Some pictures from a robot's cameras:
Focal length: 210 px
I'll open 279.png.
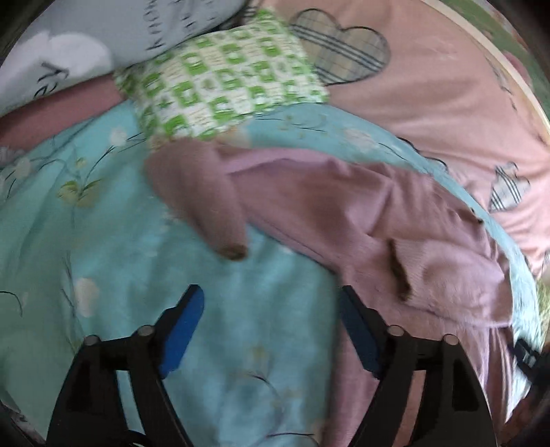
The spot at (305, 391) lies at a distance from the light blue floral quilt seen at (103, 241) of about 21.1 cm.
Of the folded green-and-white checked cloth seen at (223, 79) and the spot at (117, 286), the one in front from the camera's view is the spot at (117, 286).
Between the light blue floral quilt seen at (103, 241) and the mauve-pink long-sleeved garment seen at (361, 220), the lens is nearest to the light blue floral quilt.
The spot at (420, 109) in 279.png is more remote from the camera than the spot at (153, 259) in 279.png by 13.9 cm.
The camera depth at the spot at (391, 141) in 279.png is 34.9 cm.
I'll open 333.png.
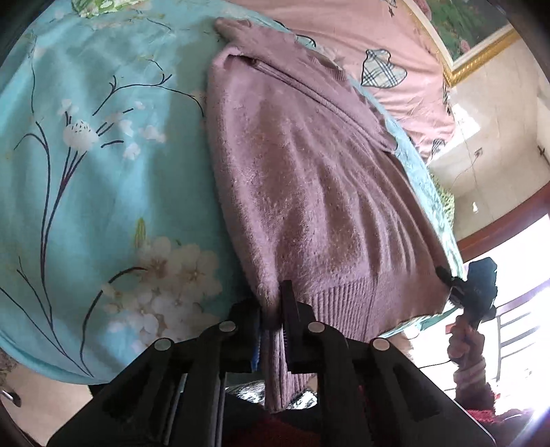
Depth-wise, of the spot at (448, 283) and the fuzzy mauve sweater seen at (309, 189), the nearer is the fuzzy mauve sweater seen at (309, 189).
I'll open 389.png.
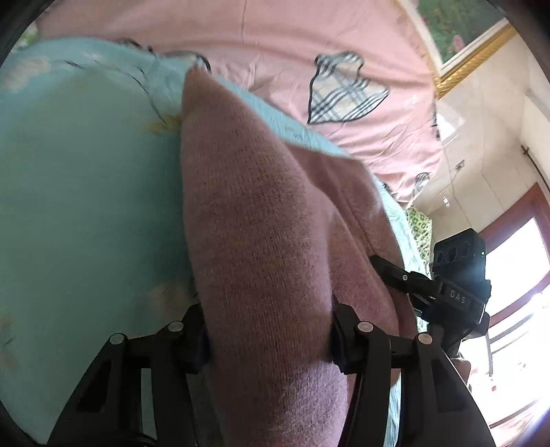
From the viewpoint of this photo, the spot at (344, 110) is 36.7 cm away.
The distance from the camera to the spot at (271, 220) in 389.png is 9.7 cm.
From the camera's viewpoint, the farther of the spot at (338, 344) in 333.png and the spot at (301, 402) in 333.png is the spot at (301, 402) in 333.png.
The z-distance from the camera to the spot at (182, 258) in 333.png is 9.8 cm.
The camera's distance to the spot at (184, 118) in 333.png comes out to 12.5 cm.
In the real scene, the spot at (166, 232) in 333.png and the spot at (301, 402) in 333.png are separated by 49.3 cm, point to point.
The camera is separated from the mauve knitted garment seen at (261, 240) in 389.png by 9.4 cm.
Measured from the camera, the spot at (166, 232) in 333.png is 9.5 cm away.
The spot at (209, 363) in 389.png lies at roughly 7.8 cm from the camera.
